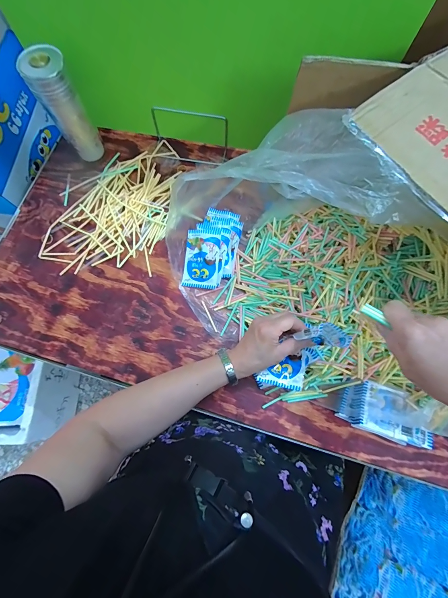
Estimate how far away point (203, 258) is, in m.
0.51
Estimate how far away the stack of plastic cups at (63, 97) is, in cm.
49.4
